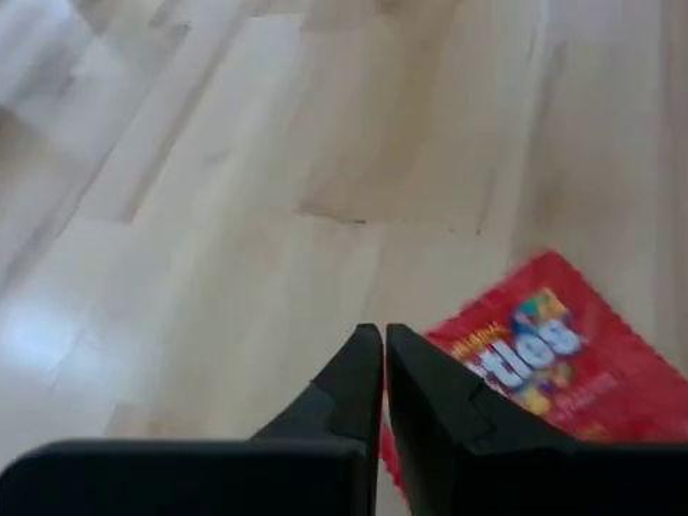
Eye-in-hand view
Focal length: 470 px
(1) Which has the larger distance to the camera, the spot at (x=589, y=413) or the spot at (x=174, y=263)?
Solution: The spot at (x=174, y=263).
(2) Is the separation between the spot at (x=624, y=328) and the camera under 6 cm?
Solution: No.
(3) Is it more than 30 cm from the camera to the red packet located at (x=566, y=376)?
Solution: No.
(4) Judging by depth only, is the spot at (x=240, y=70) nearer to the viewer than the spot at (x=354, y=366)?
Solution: No.
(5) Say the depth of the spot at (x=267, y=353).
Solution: Roughly 17.0 cm.
